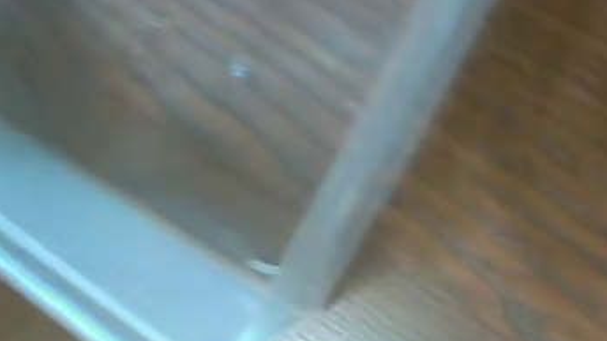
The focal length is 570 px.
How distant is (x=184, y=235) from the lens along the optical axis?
26.2 cm

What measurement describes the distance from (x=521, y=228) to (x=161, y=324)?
0.134m

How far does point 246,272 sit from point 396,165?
0.079m

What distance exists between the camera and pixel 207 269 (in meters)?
0.251

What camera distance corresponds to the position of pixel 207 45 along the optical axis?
271 mm

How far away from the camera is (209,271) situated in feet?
0.821

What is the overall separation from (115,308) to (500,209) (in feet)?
0.467

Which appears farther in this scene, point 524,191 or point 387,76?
point 387,76

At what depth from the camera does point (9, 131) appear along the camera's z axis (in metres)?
0.307

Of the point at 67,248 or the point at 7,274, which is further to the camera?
the point at 67,248

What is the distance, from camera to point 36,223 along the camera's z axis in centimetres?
20.3

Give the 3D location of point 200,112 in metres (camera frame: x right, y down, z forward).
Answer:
(-0.048, -0.027, 0.268)

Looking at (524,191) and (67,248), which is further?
(524,191)

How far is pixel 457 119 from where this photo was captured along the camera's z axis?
0.746 ft

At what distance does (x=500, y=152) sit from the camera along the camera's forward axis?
0.221 meters

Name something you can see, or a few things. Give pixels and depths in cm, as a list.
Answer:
- container (69, 264): 18.4 cm

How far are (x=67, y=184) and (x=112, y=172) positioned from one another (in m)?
0.023

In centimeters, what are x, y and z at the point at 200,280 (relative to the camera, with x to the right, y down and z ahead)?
(-4.5, 4.7, 24.2)
